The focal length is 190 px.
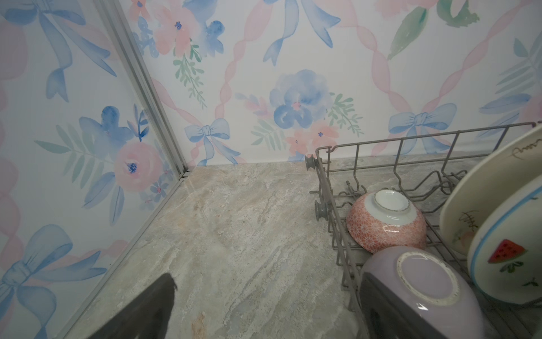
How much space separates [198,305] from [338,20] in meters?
0.552

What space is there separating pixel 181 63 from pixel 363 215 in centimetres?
51.9

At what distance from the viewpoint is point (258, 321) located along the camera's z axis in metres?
0.251

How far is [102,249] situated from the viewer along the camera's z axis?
39.7 cm

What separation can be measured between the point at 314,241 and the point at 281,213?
8.9 centimetres

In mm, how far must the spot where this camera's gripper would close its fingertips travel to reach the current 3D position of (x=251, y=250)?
254

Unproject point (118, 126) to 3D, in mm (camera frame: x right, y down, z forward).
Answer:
(-347, -104, 445)

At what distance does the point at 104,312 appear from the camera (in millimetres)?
290

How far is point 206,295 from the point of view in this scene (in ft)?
0.940

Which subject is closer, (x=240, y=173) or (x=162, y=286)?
(x=162, y=286)

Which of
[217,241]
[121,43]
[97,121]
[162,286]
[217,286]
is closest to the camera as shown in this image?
[162,286]

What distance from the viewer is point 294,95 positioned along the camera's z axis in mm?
482

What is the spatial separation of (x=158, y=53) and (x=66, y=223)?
0.397 m

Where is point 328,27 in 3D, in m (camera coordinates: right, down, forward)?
(0.132, -0.292, 0.402)

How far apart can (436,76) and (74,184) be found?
0.771m

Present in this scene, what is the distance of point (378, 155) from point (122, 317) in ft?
1.954

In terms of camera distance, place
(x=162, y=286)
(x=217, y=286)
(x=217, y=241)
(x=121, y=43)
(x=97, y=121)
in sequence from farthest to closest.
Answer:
1. (x=121, y=43)
2. (x=97, y=121)
3. (x=217, y=241)
4. (x=217, y=286)
5. (x=162, y=286)

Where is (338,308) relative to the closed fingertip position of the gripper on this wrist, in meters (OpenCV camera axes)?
(0.095, 0.114, 0.154)

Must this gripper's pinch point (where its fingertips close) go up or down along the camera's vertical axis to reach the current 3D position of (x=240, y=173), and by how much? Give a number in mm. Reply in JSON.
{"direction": "up", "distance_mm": 51}

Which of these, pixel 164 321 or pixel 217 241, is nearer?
pixel 164 321

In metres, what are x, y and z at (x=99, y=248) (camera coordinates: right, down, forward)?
(-0.345, 0.143, 0.391)

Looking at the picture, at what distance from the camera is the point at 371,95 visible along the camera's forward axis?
0.458 metres

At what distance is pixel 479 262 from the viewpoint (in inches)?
7.59

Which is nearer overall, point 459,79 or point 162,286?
point 162,286

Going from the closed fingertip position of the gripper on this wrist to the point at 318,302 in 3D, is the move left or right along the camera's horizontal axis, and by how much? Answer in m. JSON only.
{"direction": "right", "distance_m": 0.072}

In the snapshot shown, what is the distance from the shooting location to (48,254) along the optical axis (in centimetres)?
31.1

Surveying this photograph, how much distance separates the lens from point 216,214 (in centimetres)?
41.9
